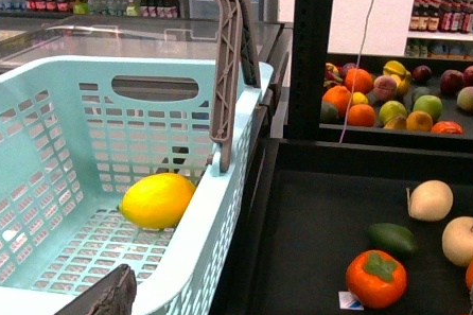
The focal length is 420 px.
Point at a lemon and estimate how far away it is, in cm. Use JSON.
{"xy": [157, 198], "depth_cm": 48.1}
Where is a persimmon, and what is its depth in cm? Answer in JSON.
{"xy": [374, 278], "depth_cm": 60.9}
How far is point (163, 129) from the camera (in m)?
0.523
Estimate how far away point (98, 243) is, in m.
0.495
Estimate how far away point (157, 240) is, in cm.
50.2
